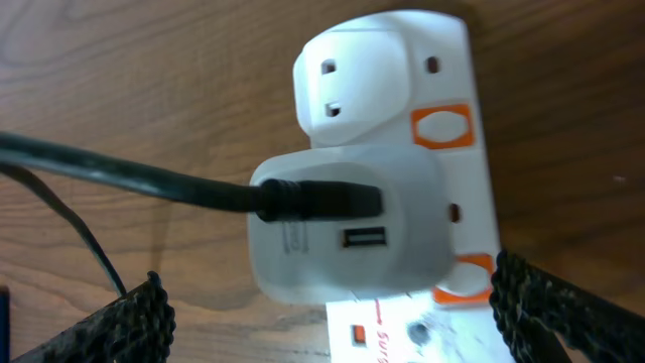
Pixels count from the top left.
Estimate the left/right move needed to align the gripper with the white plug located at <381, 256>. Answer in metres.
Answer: Just about 0.017 metres to the right.
